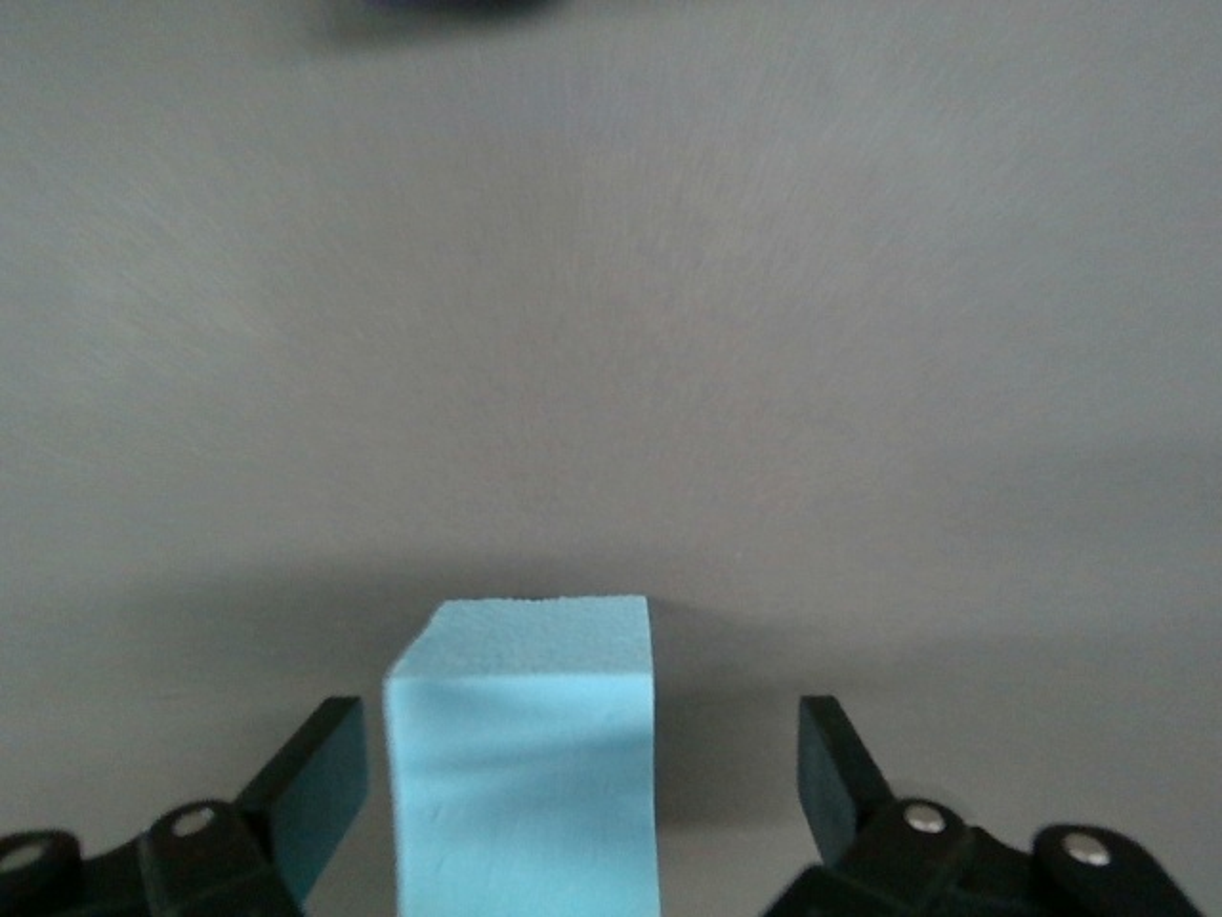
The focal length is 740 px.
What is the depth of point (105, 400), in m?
0.21
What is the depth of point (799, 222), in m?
0.21
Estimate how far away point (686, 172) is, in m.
0.20
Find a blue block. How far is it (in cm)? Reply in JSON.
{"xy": [520, 702], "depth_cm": 14.8}
